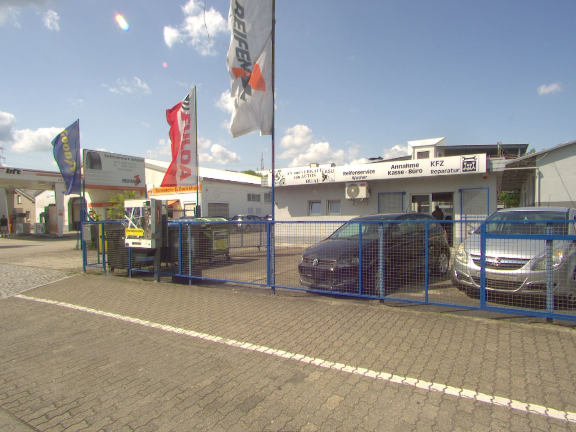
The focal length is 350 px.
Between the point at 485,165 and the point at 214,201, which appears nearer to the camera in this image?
the point at 485,165

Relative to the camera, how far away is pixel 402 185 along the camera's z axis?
1428 cm

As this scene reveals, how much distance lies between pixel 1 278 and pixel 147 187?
4300mm

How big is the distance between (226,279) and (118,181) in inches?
182

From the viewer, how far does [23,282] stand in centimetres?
804

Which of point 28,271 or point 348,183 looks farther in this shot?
point 348,183

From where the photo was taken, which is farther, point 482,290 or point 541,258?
point 482,290

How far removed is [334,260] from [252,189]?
30.5m

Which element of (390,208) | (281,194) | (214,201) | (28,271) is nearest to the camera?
(28,271)

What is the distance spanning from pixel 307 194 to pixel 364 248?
11.2 metres

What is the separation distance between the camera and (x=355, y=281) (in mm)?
6046

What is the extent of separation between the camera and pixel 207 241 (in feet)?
36.5

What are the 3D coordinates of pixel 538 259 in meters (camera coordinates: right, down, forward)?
(3.47, 0.59, 4.92)

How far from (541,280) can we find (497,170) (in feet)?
27.7

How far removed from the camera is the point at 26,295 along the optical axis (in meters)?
6.86

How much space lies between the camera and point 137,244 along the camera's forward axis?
7756 millimetres

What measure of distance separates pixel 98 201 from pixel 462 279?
131 feet

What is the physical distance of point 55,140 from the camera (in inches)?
659

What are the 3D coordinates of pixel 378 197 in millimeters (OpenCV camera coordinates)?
(3775, -723, 14772)

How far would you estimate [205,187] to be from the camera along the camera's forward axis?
30.3 m

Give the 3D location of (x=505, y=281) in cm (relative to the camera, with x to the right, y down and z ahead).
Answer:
(317, 92, 516)

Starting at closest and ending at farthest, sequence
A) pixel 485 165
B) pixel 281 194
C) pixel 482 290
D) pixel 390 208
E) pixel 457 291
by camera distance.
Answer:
pixel 482 290 < pixel 457 291 < pixel 485 165 < pixel 390 208 < pixel 281 194

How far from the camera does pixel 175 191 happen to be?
31.7 m
